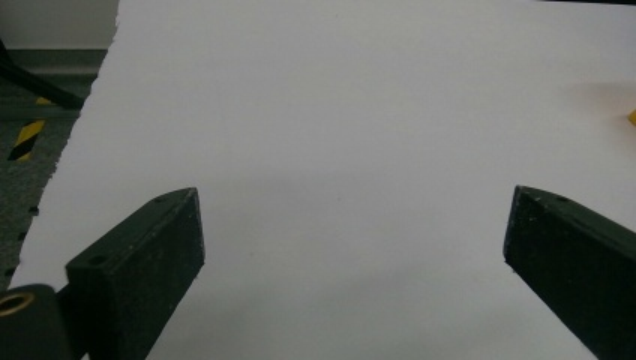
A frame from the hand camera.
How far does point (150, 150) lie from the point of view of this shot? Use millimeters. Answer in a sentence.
From the lens, point (150, 150) is about 194 mm away.
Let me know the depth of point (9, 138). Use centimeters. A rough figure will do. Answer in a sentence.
From where the picture was taken, point (9, 138) is about 108 cm away.
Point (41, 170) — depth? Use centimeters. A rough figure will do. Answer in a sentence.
Relative to the camera, point (41, 170) sits at a depth of 101 cm.
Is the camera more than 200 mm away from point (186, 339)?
no
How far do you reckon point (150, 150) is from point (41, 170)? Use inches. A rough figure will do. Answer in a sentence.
The straight-line distance between point (150, 150) and point (41, 170) is 44 in.
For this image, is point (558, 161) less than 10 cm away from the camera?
no
